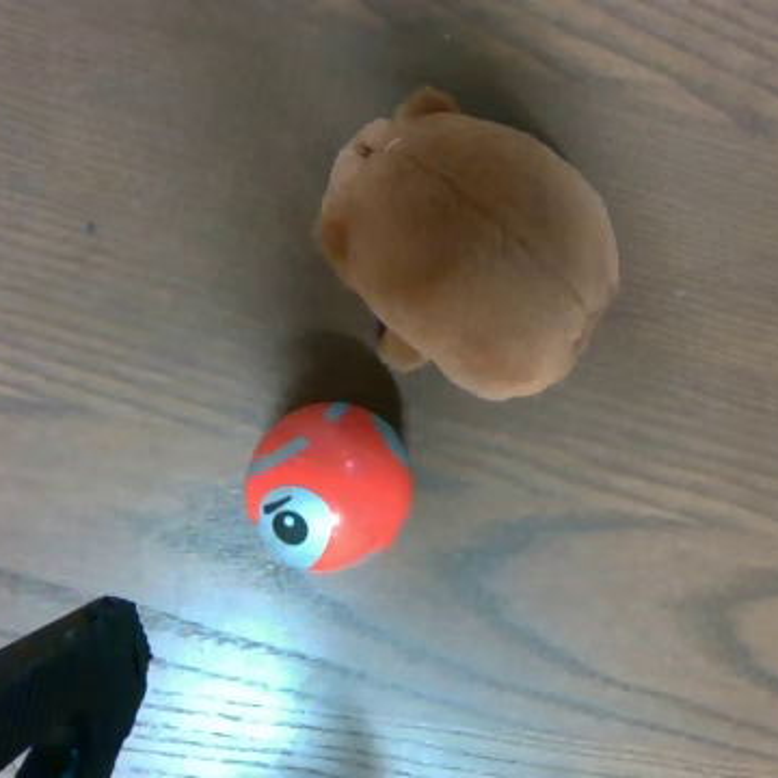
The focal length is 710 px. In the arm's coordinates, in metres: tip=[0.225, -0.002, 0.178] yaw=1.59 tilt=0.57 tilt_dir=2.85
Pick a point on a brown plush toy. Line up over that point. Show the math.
Brown plush toy: pixel (467, 234)
Spot straight below the gripper: (382, 526)
Offset right in the picture: about 0.023 m
Offset up in the picture: about 0.092 m
Picture right, in the arm's axes = (cos(yaw), sin(yaw)) = (cos(1.59), sin(1.59)) = (-0.019, 1.000)
Picture up, in the arm's axes = (-sin(yaw), cos(yaw)) = (-1.000, -0.019)
Move = offset right * picture right + offset up * picture up = 0.023 * (-0.019, 1.000) + 0.092 * (-1.000, -0.019) = (-0.092, 0.021) m
New position = tip + move = (0.225, -0.002) + (-0.092, 0.021) = (0.133, 0.019) m
Length of the move = sqrt((-0.092)^2 + 0.021^2) = 0.094 m
Lined up already (within 0.02 m)? 0.094 >= 0.02, so no
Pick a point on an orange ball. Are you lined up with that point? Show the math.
Orange ball: pixel (327, 483)
Spot straight below the gripper: (382, 526)
Offset right in the picture: about -0.018 m
Offset up in the picture: about 0.014 m
Picture right, in the arm's axes = (cos(yaw), sin(yaw)) = (cos(1.59), sin(1.59)) = (-0.019, 1.000)
Picture up, in the arm's axes = (-sin(yaw), cos(yaw)) = (-1.000, -0.019)
Move = offset right * picture right + offset up * picture up = -0.018 * (-0.019, 1.000) + 0.014 * (-1.000, -0.019) = (-0.014, -0.018) m
New position = tip + move = (0.225, -0.002) + (-0.014, -0.018) = (0.211, -0.020) m
Length of the move = sqrt((-0.014)^2 + (-0.018)^2) = 0.023 m
Lined up (within 0.02 m)? 0.023 >= 0.02, so no
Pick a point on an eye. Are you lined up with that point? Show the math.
Eye: pixel (294, 511)
Spot straight below the gripper: (382, 526)
Offset right in the picture: about -0.028 m
Offset up in the picture: about 0.006 m
Picture right, in the arm's axes = (cos(yaw), sin(yaw)) = (cos(1.59), sin(1.59)) = (-0.019, 1.000)
Picture up, in the arm's axes = (-sin(yaw), cos(yaw)) = (-1.000, -0.019)
Move = offset right * picture right + offset up * picture up = -0.028 * (-0.019, 1.000) + 0.006 * (-1.000, -0.019) = (-0.005, -0.028) m
New position = tip + move = (0.225, -0.002) + (-0.005, -0.028) = (0.220, -0.030) m
Length of the move = sqrt((-0.005)^2 + (-0.028)^2) = 0.028 m
Lined up (within 0.02 m)? 0.028 >= 0.02, so no
